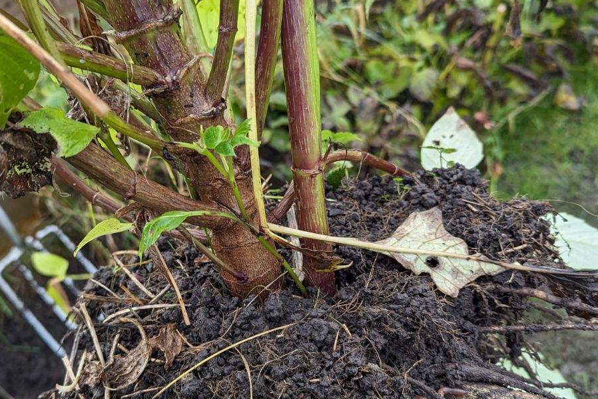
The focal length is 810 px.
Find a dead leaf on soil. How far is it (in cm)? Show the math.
Pixel: (436, 252)
Edge pixels: (395, 230), (501, 272)
Size in the image = √((501 - 395)² + (272 - 230)²) = 114 px
Actual size ≈ 5.6 cm
Distance = focal length · actual size / size in the image = 810 · 5.6 / 114 = 39.8 cm
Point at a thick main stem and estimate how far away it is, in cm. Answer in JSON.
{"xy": [150, 31], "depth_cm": 33.3}
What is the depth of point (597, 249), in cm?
44.2
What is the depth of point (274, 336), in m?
0.384
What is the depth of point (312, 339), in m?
0.378
